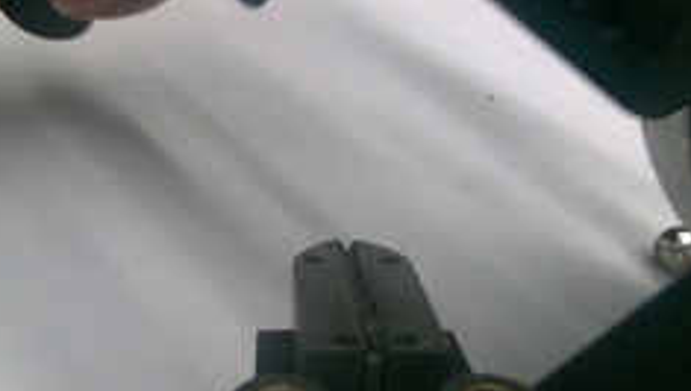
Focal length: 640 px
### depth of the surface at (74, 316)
5.1 inches.

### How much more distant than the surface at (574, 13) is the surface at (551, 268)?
2.7 inches.

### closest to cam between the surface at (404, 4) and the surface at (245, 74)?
The surface at (245, 74).

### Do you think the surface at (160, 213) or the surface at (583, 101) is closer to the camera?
The surface at (160, 213).

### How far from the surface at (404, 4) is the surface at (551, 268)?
4.8 inches.

